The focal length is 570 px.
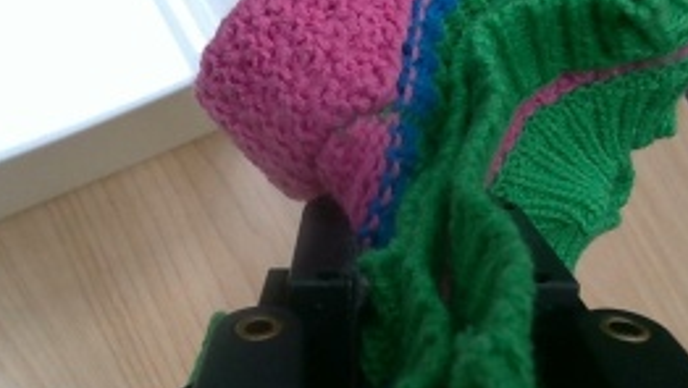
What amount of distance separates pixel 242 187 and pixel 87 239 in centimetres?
7.7

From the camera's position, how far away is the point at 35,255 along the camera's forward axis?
0.250 m

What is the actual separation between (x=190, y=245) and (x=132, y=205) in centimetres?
3.2

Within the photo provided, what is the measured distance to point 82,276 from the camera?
9.98 inches

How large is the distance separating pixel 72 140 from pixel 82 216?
77mm

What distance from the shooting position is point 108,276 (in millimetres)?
257

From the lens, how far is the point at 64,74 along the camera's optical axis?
0.909ft

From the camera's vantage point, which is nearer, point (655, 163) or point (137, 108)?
point (137, 108)

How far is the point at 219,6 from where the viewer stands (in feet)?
1.015

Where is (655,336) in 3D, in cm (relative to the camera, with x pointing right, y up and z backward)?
(3.8, -1.7, -6.8)

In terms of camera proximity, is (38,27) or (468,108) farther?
(38,27)

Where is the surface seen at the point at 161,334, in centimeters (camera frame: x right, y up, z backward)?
(-8.3, -6.4, -25.8)

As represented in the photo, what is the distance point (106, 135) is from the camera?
210 millimetres

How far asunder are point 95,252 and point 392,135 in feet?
0.698

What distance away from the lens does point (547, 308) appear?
0.073 meters

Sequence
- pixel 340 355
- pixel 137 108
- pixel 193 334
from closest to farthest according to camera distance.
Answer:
pixel 340 355 < pixel 137 108 < pixel 193 334

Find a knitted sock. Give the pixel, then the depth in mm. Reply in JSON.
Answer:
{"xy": [452, 163], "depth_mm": 84}

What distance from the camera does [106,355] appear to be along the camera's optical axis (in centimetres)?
24.8
